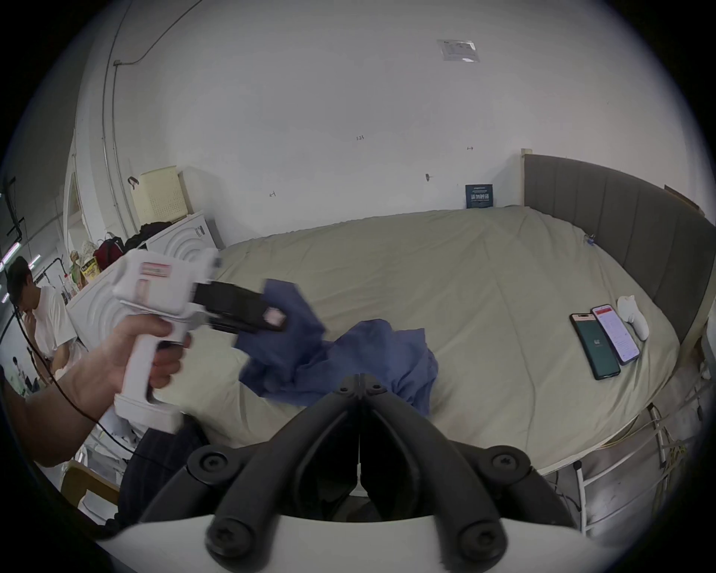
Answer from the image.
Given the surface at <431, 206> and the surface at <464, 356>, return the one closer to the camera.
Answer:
surface at <464, 356>
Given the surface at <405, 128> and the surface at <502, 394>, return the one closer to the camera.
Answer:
surface at <502, 394>
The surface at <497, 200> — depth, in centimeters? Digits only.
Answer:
103.8
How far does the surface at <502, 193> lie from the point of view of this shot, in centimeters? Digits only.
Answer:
100.7
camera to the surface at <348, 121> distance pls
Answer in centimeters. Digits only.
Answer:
94.9
